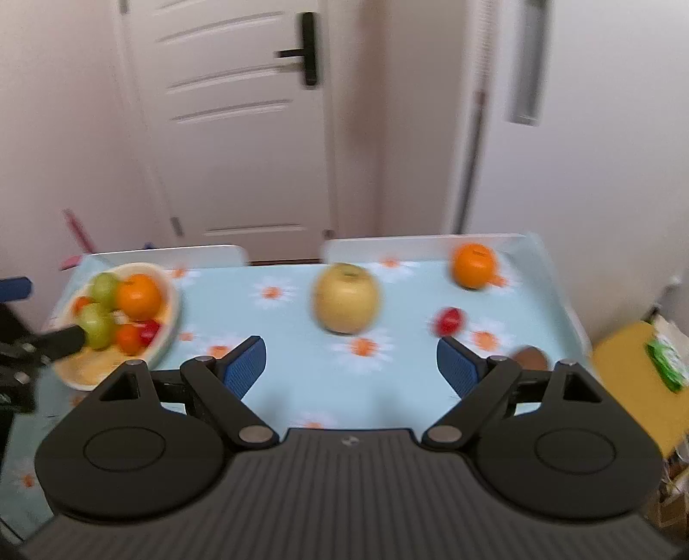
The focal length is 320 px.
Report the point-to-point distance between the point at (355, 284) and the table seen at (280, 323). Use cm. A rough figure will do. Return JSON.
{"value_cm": 10}

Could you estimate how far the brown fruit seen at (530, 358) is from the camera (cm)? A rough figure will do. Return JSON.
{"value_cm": 26}

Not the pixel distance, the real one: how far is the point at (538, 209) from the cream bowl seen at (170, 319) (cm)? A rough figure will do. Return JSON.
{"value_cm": 56}

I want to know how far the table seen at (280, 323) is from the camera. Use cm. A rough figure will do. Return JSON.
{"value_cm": 35}

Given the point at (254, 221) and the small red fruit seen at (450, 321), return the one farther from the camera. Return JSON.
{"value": "point at (254, 221)"}

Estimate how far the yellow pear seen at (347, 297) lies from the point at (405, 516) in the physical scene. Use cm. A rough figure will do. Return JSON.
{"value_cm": 27}

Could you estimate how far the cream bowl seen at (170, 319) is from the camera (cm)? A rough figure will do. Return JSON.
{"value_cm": 31}

